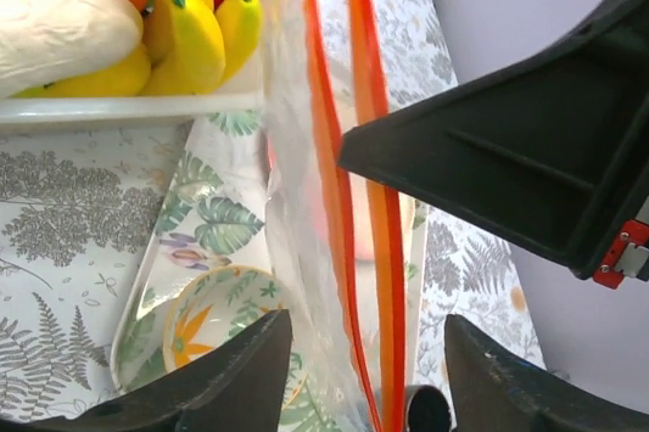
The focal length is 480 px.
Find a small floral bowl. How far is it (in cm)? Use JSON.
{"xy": [227, 298], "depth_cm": 39.6}
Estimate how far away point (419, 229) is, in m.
0.62
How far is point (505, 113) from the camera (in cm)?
14.3
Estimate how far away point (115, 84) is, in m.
0.31
